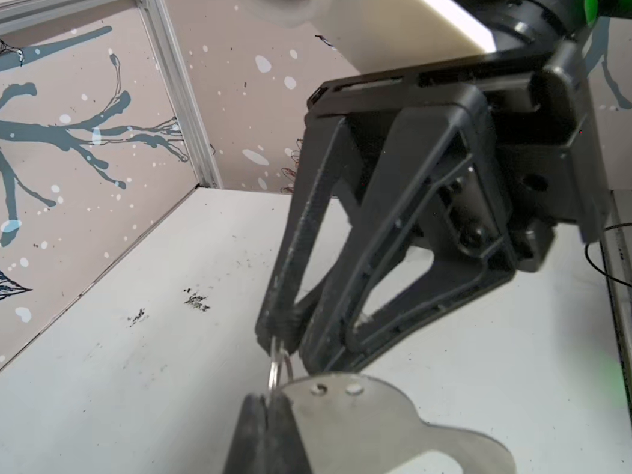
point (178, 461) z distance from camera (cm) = 43
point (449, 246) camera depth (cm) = 15
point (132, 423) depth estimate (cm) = 47
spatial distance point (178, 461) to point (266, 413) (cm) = 40
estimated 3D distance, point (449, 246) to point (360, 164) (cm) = 4
